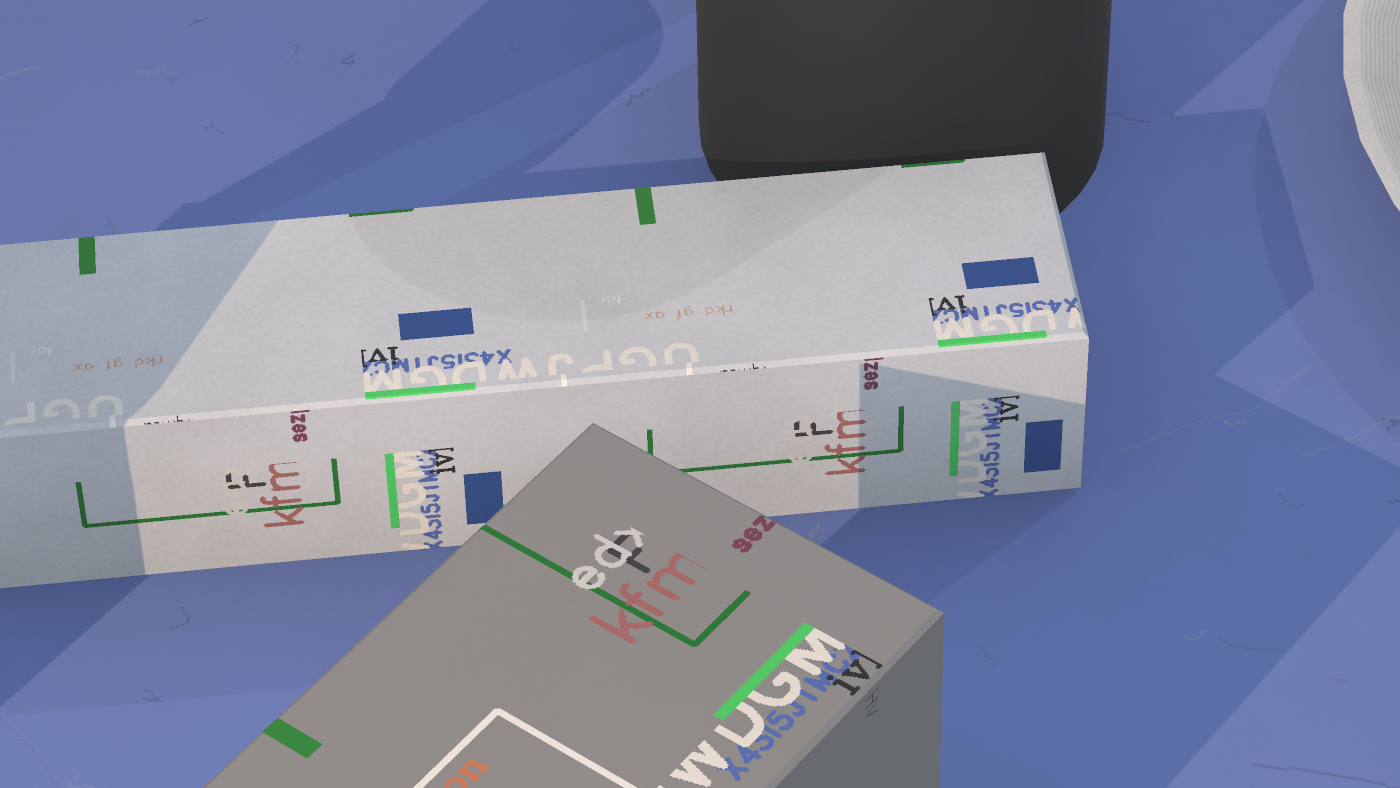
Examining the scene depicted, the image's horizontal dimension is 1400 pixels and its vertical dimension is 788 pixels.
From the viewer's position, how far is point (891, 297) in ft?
2.640

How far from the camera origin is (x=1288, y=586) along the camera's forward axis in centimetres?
80.8

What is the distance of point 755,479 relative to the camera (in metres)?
0.813

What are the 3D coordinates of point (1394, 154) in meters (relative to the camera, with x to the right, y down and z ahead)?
(0.120, -0.041, 0.855)

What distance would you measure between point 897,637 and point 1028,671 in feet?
0.308

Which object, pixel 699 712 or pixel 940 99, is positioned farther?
pixel 940 99

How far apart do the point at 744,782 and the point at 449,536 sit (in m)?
0.139

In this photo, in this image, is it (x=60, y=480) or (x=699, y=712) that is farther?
(x=60, y=480)

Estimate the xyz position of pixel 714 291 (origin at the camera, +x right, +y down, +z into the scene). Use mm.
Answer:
(2, -17, 806)

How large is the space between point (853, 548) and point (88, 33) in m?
0.190

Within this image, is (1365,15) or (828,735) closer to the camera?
(828,735)

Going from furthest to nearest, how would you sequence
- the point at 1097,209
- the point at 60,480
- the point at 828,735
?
1. the point at 1097,209
2. the point at 60,480
3. the point at 828,735

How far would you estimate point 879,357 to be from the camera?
796 mm

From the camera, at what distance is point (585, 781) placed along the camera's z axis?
0.688 meters

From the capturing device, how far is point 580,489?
0.727m

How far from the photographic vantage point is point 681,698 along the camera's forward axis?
699 mm

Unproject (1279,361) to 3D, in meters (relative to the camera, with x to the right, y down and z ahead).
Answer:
(0.099, -0.006, 0.844)

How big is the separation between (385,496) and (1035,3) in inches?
5.41

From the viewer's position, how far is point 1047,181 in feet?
2.701

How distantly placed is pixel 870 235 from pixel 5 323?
0.467ft

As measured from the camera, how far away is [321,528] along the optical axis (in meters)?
0.810

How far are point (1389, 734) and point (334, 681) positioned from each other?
0.182 meters

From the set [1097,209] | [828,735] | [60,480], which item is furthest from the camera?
[1097,209]
